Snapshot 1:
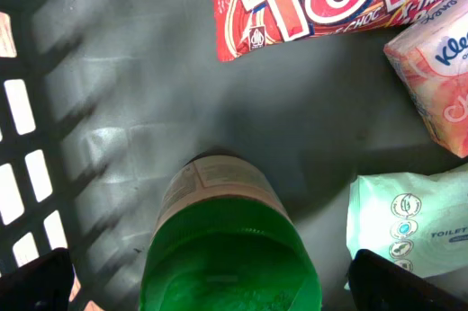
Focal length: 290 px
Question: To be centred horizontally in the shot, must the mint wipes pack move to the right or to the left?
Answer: Left.

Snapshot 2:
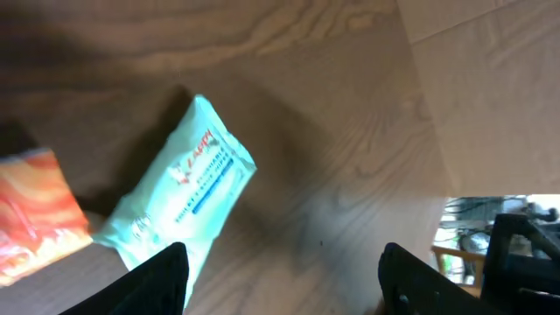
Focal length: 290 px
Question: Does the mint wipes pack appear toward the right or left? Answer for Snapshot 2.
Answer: Left.

